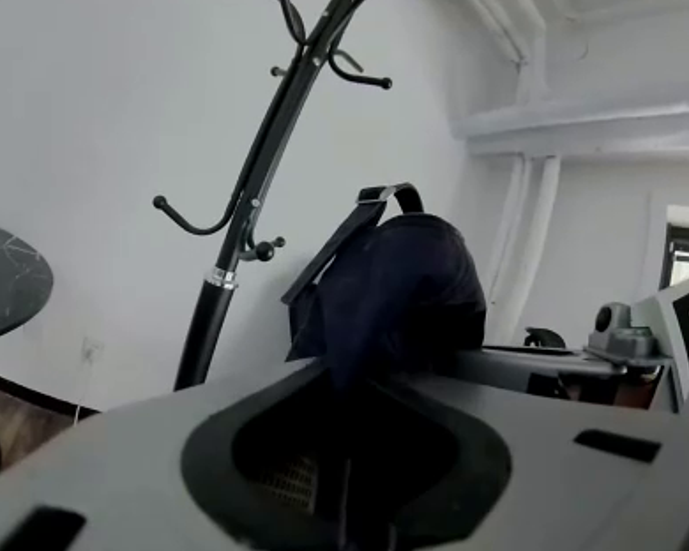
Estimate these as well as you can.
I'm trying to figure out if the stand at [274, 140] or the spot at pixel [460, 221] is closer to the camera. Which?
the stand at [274, 140]
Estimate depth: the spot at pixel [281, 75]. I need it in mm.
418 millimetres
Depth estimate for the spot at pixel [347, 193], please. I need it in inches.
45.2 inches
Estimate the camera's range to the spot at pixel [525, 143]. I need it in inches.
49.7 inches
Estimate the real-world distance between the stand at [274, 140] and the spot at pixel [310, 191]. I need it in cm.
72.3 centimetres
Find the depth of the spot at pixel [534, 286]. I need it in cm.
126.2 centimetres
